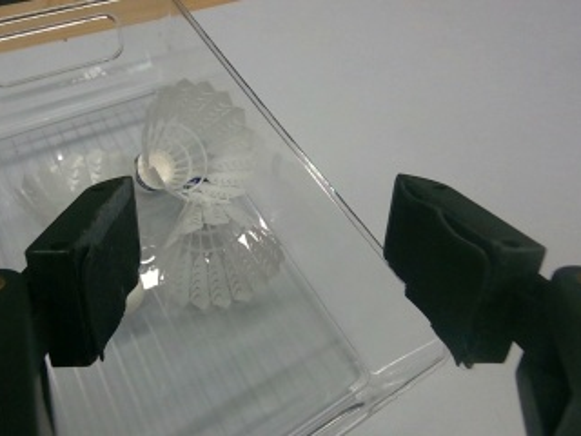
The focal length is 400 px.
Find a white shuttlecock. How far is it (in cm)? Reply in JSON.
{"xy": [195, 162], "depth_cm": 22.7}
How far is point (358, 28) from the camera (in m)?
0.39
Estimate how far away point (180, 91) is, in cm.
20.0
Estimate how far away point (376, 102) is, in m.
0.33
